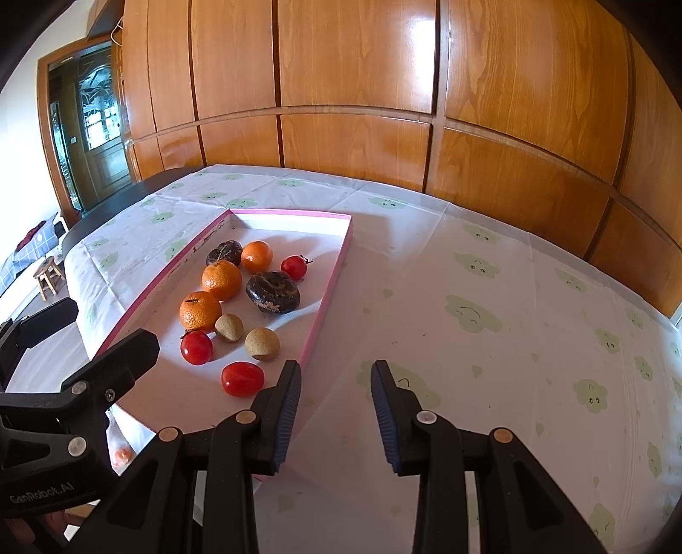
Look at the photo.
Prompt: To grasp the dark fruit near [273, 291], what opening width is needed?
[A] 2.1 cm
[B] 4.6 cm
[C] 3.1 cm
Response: B

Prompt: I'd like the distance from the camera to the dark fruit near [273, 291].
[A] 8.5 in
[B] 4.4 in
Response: A

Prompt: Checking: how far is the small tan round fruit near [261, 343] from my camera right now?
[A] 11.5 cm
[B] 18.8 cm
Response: B

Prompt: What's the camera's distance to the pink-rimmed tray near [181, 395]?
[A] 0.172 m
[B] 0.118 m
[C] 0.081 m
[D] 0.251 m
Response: A

